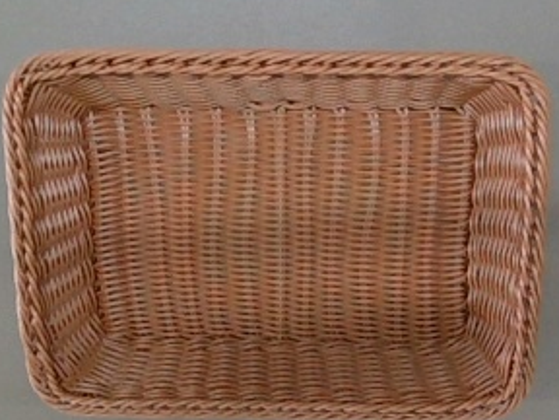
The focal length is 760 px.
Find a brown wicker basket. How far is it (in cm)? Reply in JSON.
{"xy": [523, 234], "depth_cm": 48.4}
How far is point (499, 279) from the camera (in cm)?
51.2
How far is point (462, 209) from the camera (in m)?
0.536
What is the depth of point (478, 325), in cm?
53.9
